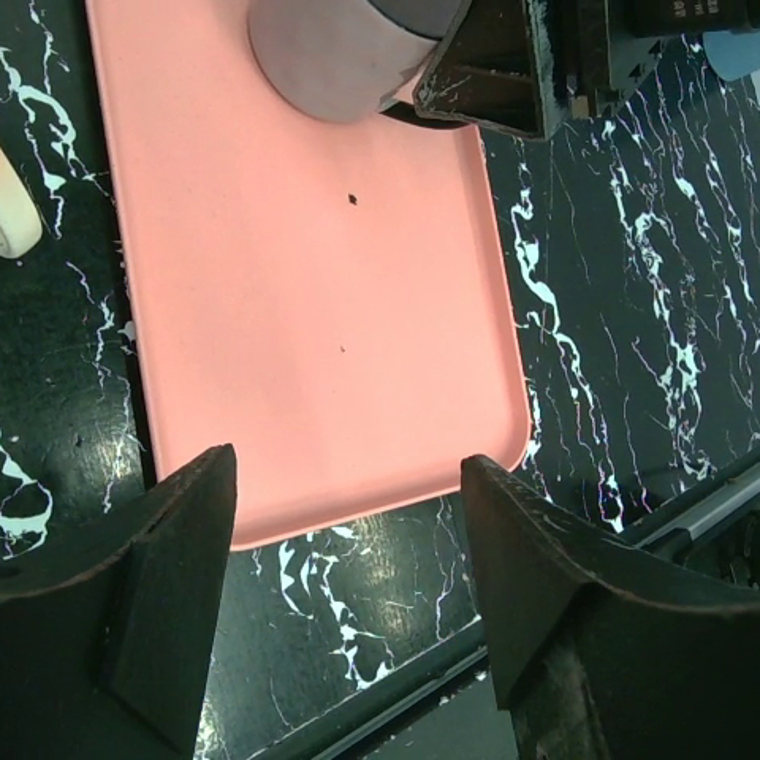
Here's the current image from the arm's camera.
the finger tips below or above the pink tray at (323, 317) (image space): Below
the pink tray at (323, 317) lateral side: Left
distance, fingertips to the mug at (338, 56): 8.5 inches
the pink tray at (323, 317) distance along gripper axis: 5.9 inches
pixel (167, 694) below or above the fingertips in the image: Below
